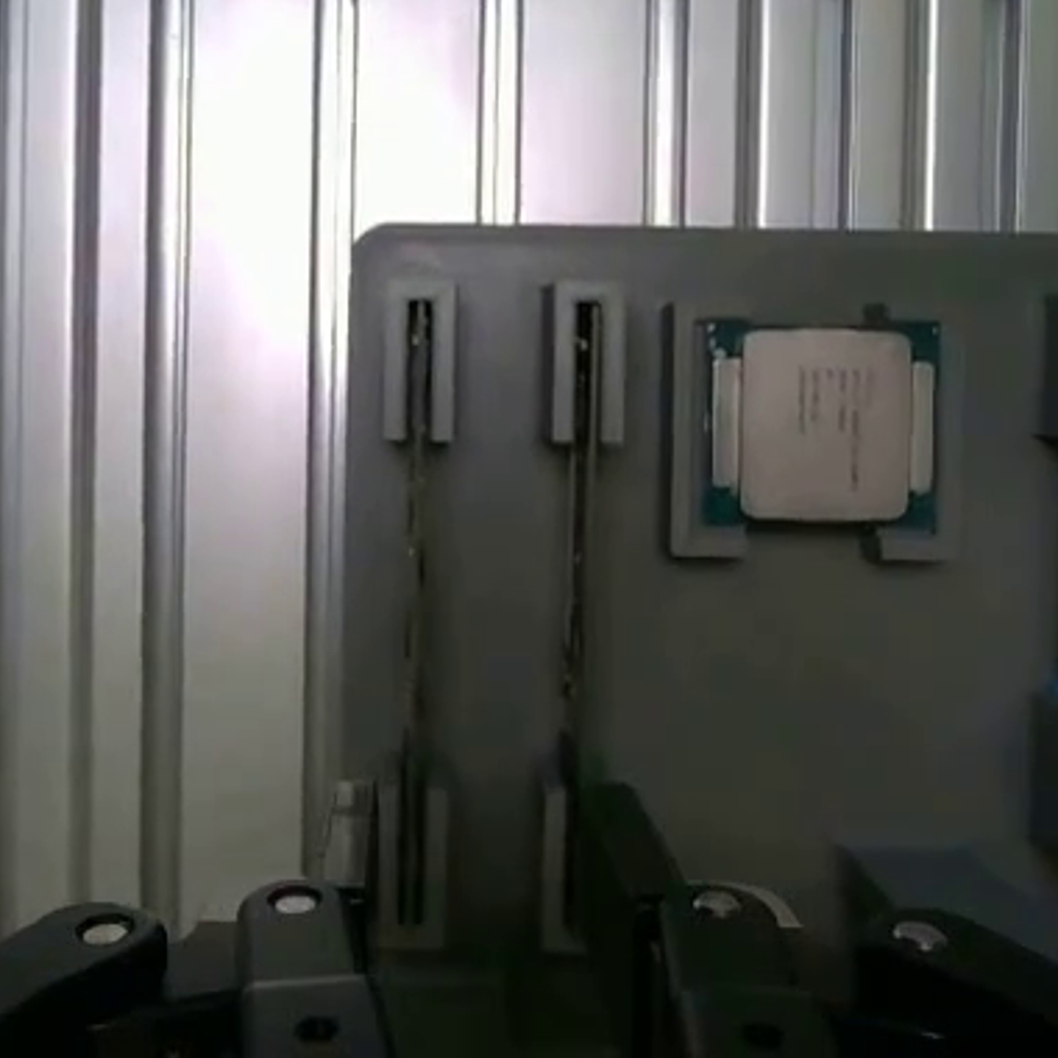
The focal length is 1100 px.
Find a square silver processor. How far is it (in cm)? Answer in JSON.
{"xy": [822, 416], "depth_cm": 24.0}
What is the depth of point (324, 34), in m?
0.267
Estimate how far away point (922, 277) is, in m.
0.253
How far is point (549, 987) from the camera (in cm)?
25.5
